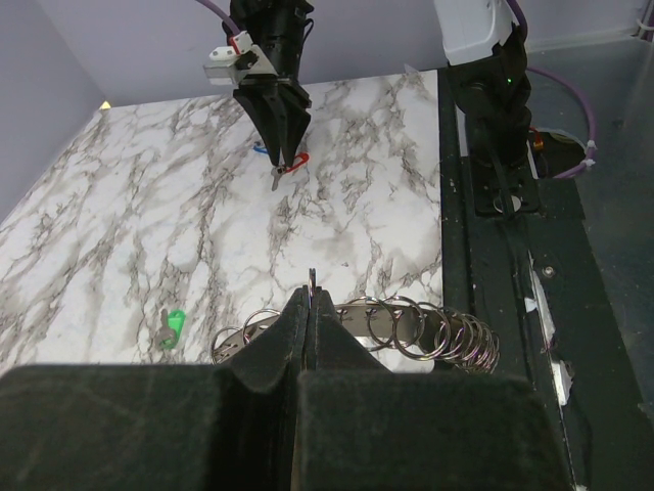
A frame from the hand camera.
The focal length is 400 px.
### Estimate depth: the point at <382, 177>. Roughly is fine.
Around 55 centimetres

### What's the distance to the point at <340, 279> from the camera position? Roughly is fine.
Around 45 centimetres

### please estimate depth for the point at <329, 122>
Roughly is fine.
Around 65 centimetres

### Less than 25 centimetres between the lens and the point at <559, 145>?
No

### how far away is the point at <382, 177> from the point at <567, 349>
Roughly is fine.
Around 30 centimetres

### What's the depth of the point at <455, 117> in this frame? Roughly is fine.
Around 60 centimetres

